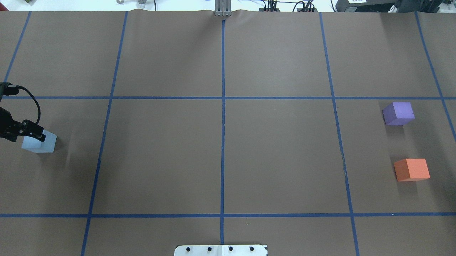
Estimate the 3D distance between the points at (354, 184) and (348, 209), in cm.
8.1
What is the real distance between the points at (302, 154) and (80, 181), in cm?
72.1
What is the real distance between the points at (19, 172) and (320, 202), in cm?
95.5
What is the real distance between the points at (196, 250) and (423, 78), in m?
1.01
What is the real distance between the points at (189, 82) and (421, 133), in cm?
83.6
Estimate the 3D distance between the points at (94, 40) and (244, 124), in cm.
68.5
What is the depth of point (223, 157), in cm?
82.3
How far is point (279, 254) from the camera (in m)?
0.72
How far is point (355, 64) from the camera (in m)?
0.96
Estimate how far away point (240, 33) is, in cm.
100.4
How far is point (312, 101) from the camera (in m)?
0.90
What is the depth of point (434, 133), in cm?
86.0
